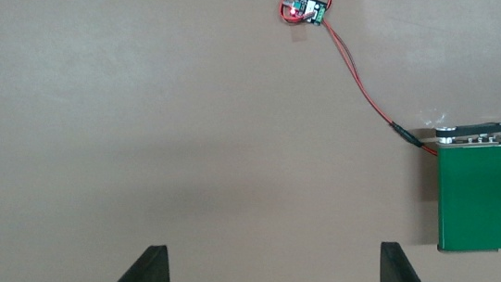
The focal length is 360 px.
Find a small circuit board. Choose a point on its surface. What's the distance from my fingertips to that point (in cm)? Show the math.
Where the fingertips would meet: at (276, 252), depth ≈ 16.4 cm
Small circuit board: at (303, 5), depth ≈ 53.8 cm
Forward = object depth - fingertip depth = 53.8 - 16.4 = 37.4 cm
Right of the fingertips ≈ 1.6 cm
Down from the fingertips ≈ -22.9 cm
Straight-line distance = sqrt(forward^2 + right^2 + down^2) = sqrt(37.4^2 + 1.6^2 + (-22.9)^2) = 43.9 cm
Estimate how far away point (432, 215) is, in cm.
57.4
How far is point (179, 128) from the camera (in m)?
0.572
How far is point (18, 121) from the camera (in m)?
0.577
